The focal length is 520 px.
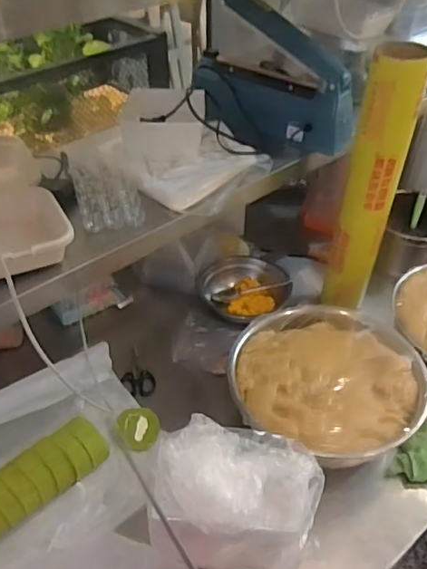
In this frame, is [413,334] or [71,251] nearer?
[71,251]

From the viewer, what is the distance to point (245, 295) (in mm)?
1092

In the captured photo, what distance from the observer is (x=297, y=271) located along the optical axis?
3.935ft

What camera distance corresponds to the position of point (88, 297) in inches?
41.28

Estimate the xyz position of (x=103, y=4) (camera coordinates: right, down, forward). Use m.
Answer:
(-0.415, -1.021, 2.151)

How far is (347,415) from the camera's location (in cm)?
75.0

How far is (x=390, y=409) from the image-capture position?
29.82 inches

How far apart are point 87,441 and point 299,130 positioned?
62.6 centimetres

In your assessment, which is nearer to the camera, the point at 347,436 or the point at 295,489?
the point at 295,489

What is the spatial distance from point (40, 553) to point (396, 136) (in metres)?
0.791

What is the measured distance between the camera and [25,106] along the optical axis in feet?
4.241

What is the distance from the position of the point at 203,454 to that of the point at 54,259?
325mm

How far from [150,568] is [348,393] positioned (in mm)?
381

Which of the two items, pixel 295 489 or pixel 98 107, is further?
pixel 98 107

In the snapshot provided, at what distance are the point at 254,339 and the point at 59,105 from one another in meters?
0.869

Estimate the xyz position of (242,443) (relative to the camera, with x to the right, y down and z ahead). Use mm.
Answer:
(34, 192, 599)

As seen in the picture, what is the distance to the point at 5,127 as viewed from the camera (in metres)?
1.278

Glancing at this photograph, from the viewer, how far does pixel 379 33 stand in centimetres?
100.2

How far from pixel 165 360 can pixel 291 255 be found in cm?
43.6

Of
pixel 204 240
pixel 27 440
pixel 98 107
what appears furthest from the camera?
pixel 98 107

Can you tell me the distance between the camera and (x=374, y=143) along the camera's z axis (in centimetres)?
84.8

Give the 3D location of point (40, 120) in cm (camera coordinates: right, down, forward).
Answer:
(-41.7, -38.2, 132.5)

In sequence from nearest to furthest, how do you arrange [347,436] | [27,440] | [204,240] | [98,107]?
[347,436]
[27,440]
[204,240]
[98,107]
